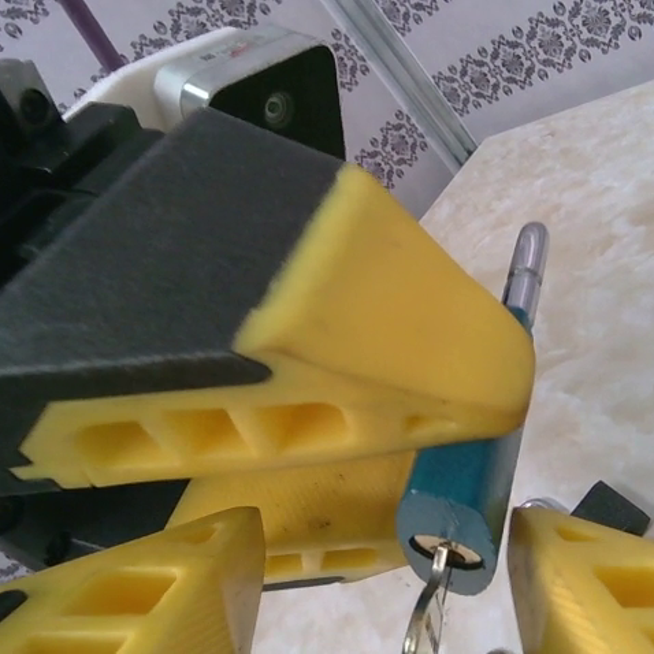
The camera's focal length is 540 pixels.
**Question:** Is a rightward sweep from the image centre the one that risks meeting the padlock located at (459,490)?
**Answer:** Yes

**Question:** Sweeping upward from the bottom border of the picture, would the padlock located at (459,490) be reached before the key located at (427,613)?
**Answer:** No

**Question:** In a coordinate system for this image where y increases upward, would the key located at (427,613) get a higher y value than the padlock located at (459,490)?
**Answer:** No

**Question:** Suppose the planner mirrors the frame horizontally. Which side, right or left, holds the padlock located at (459,490)?
**Answer:** Left

